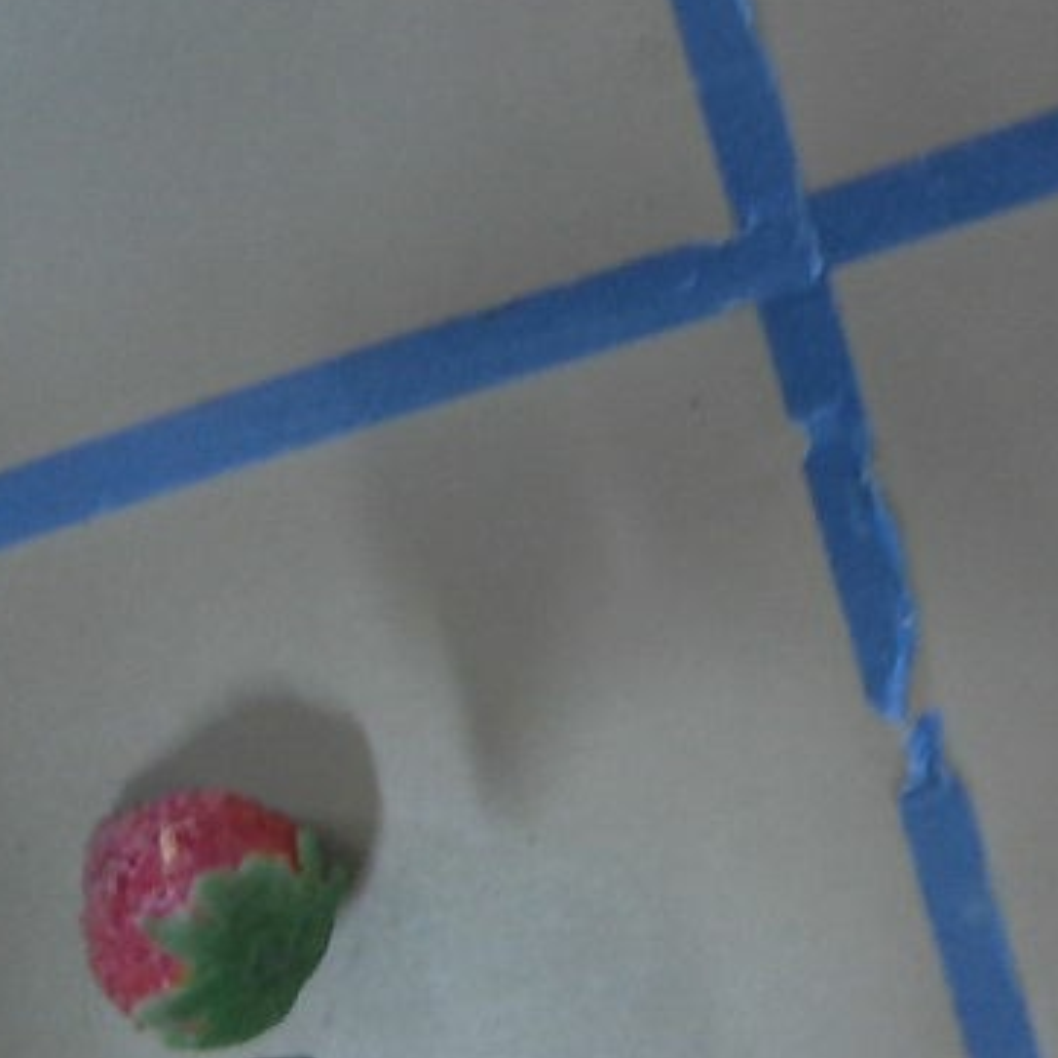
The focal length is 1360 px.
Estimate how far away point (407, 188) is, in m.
0.175
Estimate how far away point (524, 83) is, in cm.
17.1
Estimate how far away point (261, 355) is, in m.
0.180
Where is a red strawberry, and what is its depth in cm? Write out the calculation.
Position in the image: (211, 895)
Opposite edges: (88, 847), (307, 978)
Apparent size = √((307 - 88)² + (978 - 847)²) = 255 px
Physical size ≈ 3.3 cm
Distance from the camera = focal length · physical size / apparent size = 1360 · 3.3 / 255 = 17.6 cm
